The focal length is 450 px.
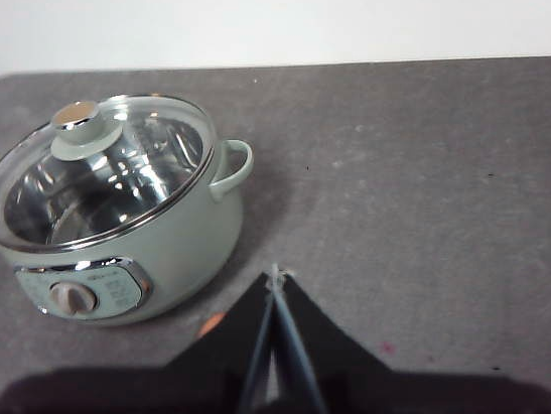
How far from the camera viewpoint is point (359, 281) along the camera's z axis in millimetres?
462

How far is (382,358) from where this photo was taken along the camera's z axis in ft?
1.32

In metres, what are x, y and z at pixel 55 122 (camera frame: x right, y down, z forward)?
(-0.199, -0.077, 0.413)

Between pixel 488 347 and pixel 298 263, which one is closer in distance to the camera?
pixel 488 347

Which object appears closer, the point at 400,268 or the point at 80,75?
the point at 400,268

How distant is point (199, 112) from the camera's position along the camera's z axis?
0.48 meters

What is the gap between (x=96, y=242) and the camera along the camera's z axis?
0.38 meters

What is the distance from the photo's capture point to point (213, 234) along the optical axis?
0.45 meters

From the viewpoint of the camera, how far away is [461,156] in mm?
561

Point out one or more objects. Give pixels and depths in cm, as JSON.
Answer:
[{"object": "pot", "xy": [155, 242], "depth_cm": 39.8}]

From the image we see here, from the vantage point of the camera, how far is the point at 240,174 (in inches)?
16.83

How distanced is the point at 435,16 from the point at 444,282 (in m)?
0.45

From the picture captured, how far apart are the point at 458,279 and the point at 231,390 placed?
423mm

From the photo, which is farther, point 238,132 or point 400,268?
point 238,132

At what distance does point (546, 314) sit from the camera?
1.319 feet

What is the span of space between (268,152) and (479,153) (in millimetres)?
275

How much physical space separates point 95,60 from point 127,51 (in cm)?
8.6

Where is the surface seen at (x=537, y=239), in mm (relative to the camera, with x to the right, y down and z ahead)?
(263, 32, 458)
